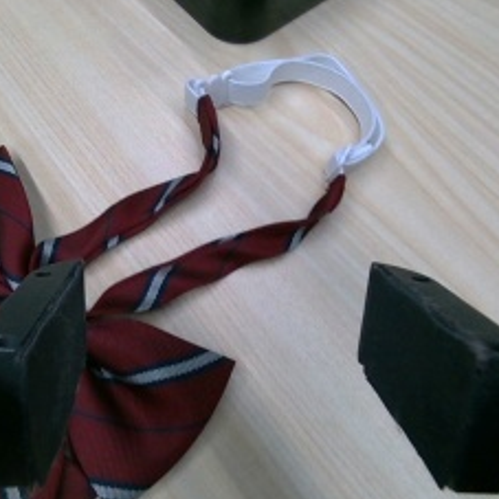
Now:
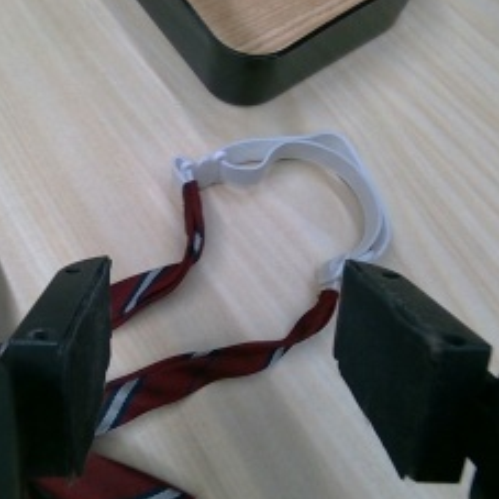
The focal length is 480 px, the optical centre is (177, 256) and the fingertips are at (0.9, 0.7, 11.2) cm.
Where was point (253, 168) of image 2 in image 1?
[258, 82]
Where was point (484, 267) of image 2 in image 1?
[469, 159]
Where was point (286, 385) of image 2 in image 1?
[307, 268]
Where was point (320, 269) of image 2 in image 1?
[325, 168]
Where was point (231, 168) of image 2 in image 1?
[239, 84]
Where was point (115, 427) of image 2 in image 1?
[156, 306]
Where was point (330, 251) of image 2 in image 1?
[332, 154]
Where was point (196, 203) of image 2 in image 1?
[211, 111]
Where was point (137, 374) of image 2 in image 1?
[169, 263]
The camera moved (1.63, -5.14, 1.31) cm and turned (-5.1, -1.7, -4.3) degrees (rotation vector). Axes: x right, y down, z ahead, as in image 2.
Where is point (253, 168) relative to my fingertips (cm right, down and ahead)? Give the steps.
Match in image 1: (258, 82)
Lens distortion: small
Without the rotation = (258, 82) rotated by (5.1, 1.7, 4.3) degrees = (291, 38)
Disparity in y = 38 - 168 = -130 px
Pixels from centre = 38 - 256 = -218 px
Depth = (focal length × move down - pixels from centre × move ahead) / disparity = (480 × (-5.14) - (-218) × 1.31) / (-130) = (-2467.2 - (-285.58)) / (-130) = -2181.62 / (-130) = 16.8 cm
Right of the camera = (x - centre x) × depth / focal length = (253 - 177) × 16.8 / 480 = 2.7 cm
Down from the camera = (y - centre y) × depth / focal length = (168 - 256) × 16.8 / 480 = -3.1 cm
From the fingertips = (right, down, depth) - fingertips = (2.7, -3.1, 16.8) - (0.9, 0.7, 11.2) = (1.8, -3.8, 5.6) cm
Between the fingers? no
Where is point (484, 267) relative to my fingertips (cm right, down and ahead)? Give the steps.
Match in image 1: (469, 159)
Lens distortion: small
Without the rotation = (469, 159) rotated by (5.1, 1.7, 4.3) degrees = (504, 135)
Disparity in y = 135 - 267 = -132 px
Pixels from centre = 135 - 256 = -121 px
Depth = (focal length × move down - pixels from centre × move ahead) / disparity = (480 × (-5.14) - (-121) × 1.31) / (-132) = (-2467.2 - (-158.51)) / (-132) = -2308.69 / (-132) = 17.5 cm
Right of the camera = (x - centre x) × depth / focal length = (484 - 177) × 17.5 / 480 = 11.2 cm
Down from the camera = (y - centre y) × depth / focal length = (267 - 256) × 17.5 / 480 = 0.4 cm
From the fingertips = (right, down, depth) - fingertips = (11.2, 0.4, 17.5) - (0.9, 0.7, 11.2) = (10.3, -0.3, 6.3) cm
Between the fingers? no
